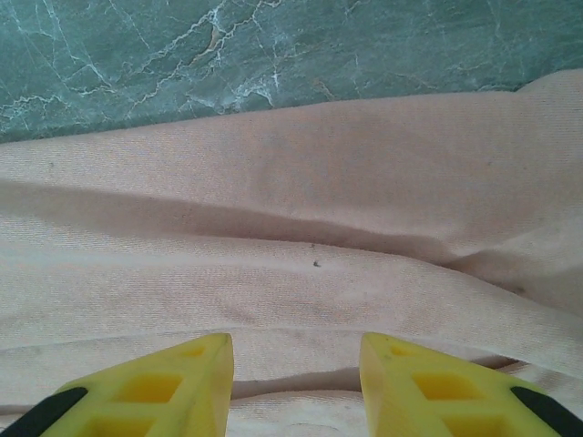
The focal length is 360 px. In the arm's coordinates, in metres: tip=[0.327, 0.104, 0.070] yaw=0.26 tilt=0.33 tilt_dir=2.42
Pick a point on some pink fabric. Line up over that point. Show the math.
Pink fabric: pixel (301, 228)
Going straight down, the gripper lands at: (320, 279)
Error right in the picture: about -0.008 m
Error up in the picture: about 0.021 m
Picture right, in the arm's axes = (cos(yaw), sin(yaw)) = (cos(0.26), sin(0.26)) = (0.966, 0.257)
Picture up, in the arm's axes = (-sin(yaw), cos(yaw)) = (-0.257, 0.966)
Move = error right * picture right + error up * picture up = -0.008 * (0.966, 0.257) + 0.021 * (-0.257, 0.966) = (-0.013, 0.018) m
New position = tip + move = (0.327, 0.104) + (-0.013, 0.018) = (0.314, 0.122) m
Length of the move = sqrt((-0.013)^2 + 0.018^2) = 0.022 m
Lined up before moving (within 0.02 m)? 0.022 >= 0.02, so no
